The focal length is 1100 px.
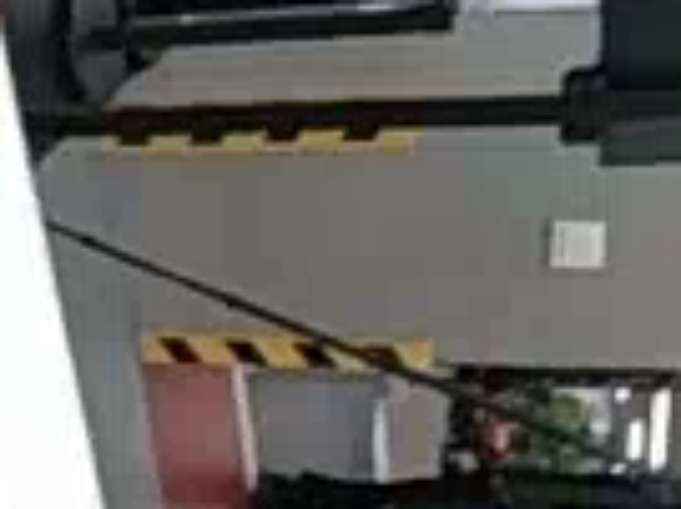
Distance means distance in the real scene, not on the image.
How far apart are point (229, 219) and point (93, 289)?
1.267 feet

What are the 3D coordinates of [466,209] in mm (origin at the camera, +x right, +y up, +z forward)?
(299, 112, 2663)

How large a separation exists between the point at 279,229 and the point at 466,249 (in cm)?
46.9

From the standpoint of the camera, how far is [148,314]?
115.60 inches

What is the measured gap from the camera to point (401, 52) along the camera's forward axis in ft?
9.508

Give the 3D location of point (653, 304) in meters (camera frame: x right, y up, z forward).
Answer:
(0.751, -0.120, 2.696)

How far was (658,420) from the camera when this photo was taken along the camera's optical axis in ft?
24.745

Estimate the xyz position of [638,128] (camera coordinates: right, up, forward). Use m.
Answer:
(0.466, 0.201, 1.749)

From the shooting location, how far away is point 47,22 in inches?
96.20

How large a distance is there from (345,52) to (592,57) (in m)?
0.645

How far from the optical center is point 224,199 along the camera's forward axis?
2758 millimetres

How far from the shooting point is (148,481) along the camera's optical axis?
10.057 ft

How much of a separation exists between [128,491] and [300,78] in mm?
1196

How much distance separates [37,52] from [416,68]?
95.5 cm

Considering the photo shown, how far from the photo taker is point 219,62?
298.1cm

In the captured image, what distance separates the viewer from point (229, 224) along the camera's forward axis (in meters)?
2.785

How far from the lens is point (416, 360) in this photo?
2.879 m
